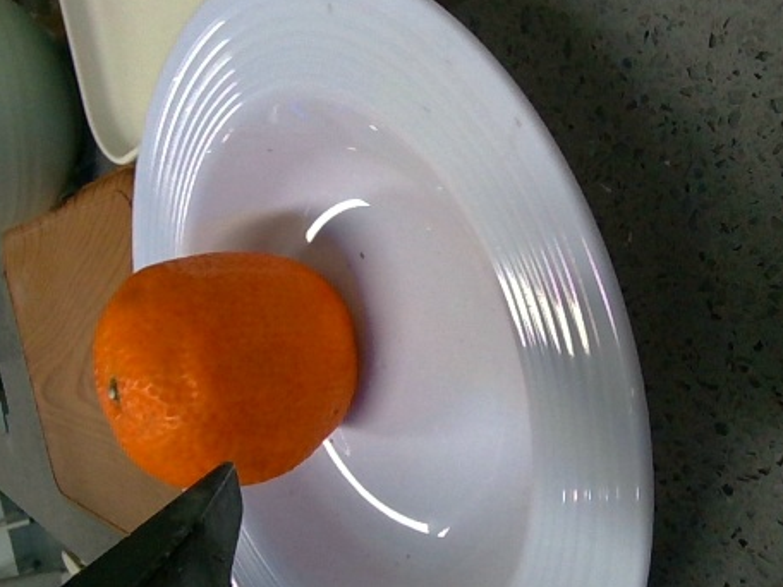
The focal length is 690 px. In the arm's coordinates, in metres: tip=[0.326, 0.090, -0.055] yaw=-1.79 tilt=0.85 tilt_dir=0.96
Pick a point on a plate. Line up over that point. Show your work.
Plate: pixel (442, 572)
Where the gripper would land: (607, 435)
Gap right in the image ~ -0.062 m
Gap up in the image ~ -0.065 m
Image right, in the arm's axes = (cos(yaw), sin(yaw)) = (cos(-1.79), sin(-1.79)) = (-0.217, -0.976)
Image up, in the arm's axes = (-sin(yaw), cos(yaw)) = (0.976, -0.217)
Move = gap right * image right + gap up * image up = -0.062 * (-0.217, -0.976) + (-0.065) * (0.976, -0.217) = (-0.050, 0.075) m
Target = tip + move = (0.326, 0.090) + (-0.050, 0.075) = (0.276, 0.165) m
Length of the move = sqrt((-0.050)**2 + 0.075**2) = 0.090 m
Already lined up (within 0.02 m)? 0.090 >= 0.02, so no
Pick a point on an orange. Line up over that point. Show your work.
Orange: pixel (224, 352)
Where the gripper would land: (607, 435)
Gap right in the image ~ -0.098 m
Gap up in the image ~ -0.001 m
Image right, in the arm's axes = (cos(yaw), sin(yaw)) = (cos(-1.79), sin(-1.79)) = (-0.217, -0.976)
Image up, in the arm's axes = (-sin(yaw), cos(yaw)) = (0.976, -0.217)
Move = gap right * image right + gap up * image up = -0.098 * (-0.217, -0.976) + (-0.001) * (0.976, -0.217) = (0.020, 0.096) m
Target = tip + move = (0.326, 0.090) + (0.020, 0.096) = (0.346, 0.186) m
Length of the move = sqrt(0.020**2 + 0.096**2) = 0.098 m
Already lined up (within 0.02 m)? 0.098 >= 0.02, so no
